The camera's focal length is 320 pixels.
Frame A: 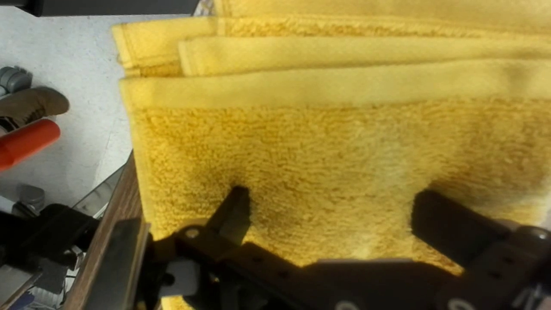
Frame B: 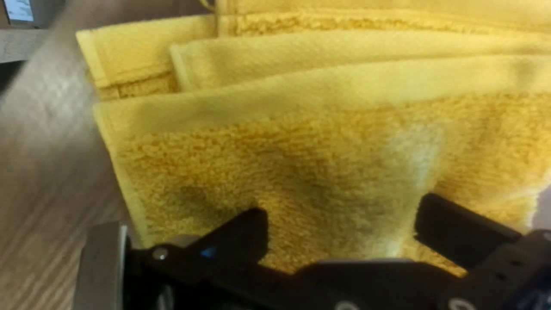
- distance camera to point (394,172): 13.0 cm
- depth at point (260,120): 11.9 cm
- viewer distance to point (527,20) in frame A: 12.1 cm
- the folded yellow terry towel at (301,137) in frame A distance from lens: 12.8 cm
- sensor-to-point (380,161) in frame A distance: 13.1 cm
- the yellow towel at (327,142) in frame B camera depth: 12.0 cm
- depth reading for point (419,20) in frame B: 11.8 cm
